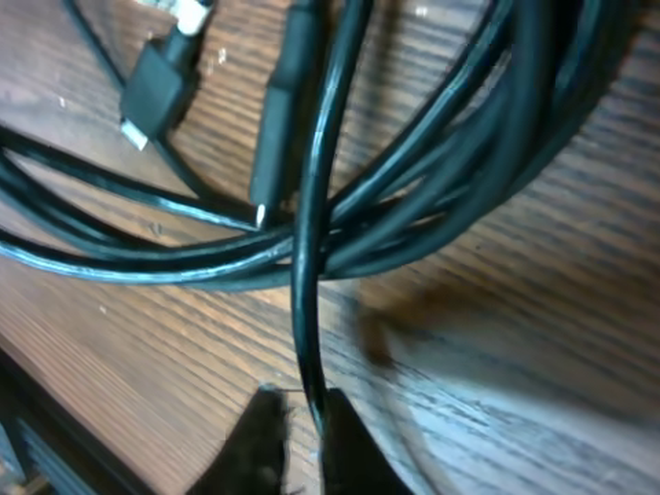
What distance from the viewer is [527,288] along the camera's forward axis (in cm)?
7.8

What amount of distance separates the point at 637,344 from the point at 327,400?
0.173 feet

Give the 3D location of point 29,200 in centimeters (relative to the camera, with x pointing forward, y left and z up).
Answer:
(9.1, 6.4, 1.0)

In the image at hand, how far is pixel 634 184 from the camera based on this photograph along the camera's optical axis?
63 mm

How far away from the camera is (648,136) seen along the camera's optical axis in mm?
60

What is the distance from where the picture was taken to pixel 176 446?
0.628 ft

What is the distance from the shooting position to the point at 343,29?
7.0cm

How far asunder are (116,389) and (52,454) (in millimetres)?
93

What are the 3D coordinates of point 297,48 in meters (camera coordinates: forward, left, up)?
(0.076, 0.006, 0.034)

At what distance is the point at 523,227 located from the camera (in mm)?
74

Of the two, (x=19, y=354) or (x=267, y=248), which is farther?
(x=19, y=354)

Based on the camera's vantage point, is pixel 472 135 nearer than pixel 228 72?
Yes

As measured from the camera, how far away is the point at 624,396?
77mm

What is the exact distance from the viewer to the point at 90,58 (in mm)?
113

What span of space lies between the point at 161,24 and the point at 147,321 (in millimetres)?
102

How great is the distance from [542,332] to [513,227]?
0.02 metres

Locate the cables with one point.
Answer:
(424, 179)

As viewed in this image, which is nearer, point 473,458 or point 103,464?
point 473,458
